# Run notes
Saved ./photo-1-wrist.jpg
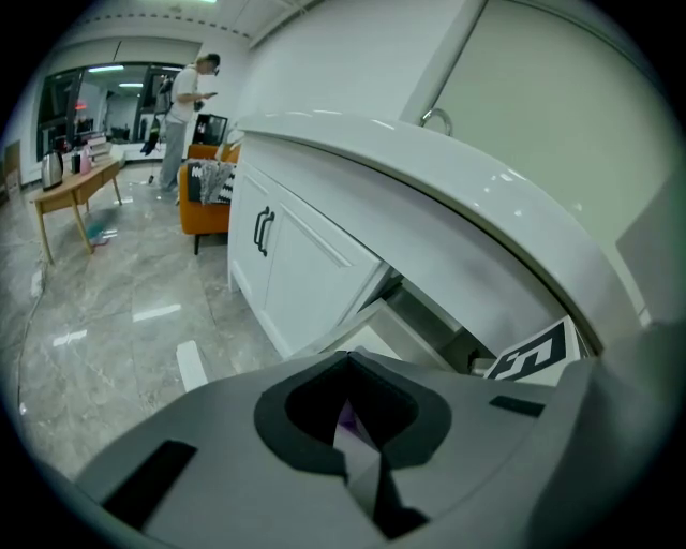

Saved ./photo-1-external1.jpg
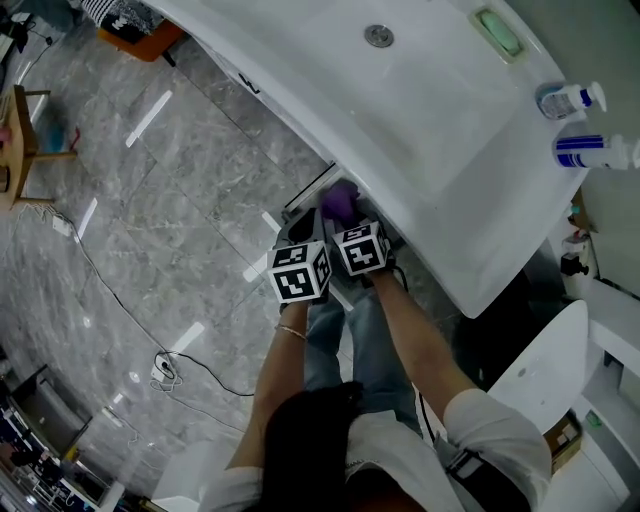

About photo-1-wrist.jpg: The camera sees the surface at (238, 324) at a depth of 25.6 inches.
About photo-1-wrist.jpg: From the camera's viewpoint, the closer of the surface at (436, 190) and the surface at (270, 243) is the surface at (436, 190).
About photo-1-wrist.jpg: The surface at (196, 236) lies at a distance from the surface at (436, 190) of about 46.9 inches.
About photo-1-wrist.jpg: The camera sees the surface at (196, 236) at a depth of 30.5 inches.
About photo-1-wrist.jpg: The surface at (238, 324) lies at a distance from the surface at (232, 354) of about 5.8 inches.
